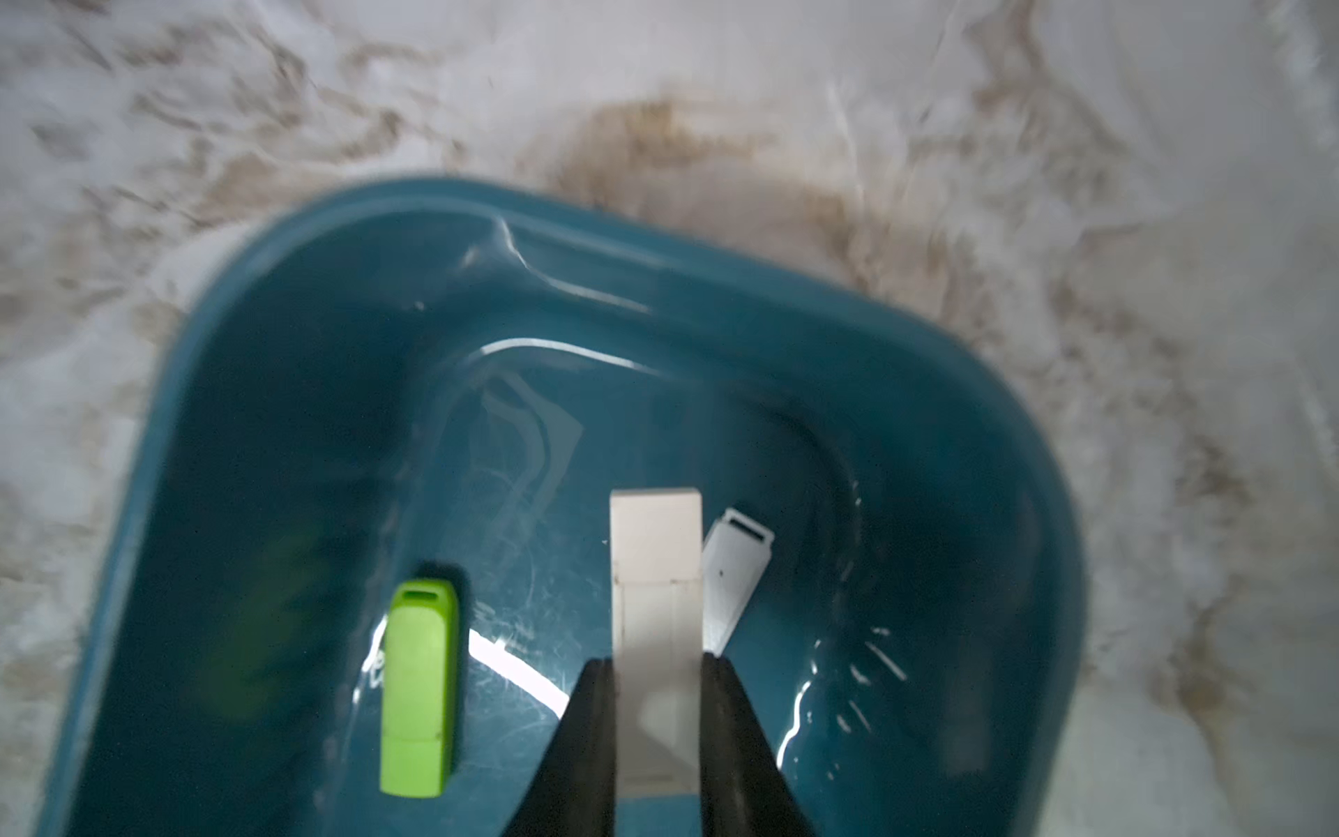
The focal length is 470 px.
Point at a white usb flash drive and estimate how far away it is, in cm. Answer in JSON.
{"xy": [655, 566], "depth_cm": 8.8}
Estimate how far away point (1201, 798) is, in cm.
14.4
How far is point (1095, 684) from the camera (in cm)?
14.4
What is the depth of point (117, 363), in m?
0.15
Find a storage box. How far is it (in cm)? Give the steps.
Pixel: (942, 405)
Edges: (124, 507), (1073, 507)
Size in pixels = 1073 - 124 = 949 px
True size: about 16.1 cm
Distance from the camera = focal length * true size / size in pixels = 470 * 16.1 / 949 = 8.0 cm
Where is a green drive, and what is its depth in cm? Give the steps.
Pixel: (420, 681)
Edges: (382, 687), (457, 689)
Size in pixels = sqrt((457 - 382)^2 + (689 - 687)^2) = 75 px
True size: about 2.1 cm
Distance from the camera = focal length * true size / size in pixels = 470 * 2.1 / 75 = 13.2 cm
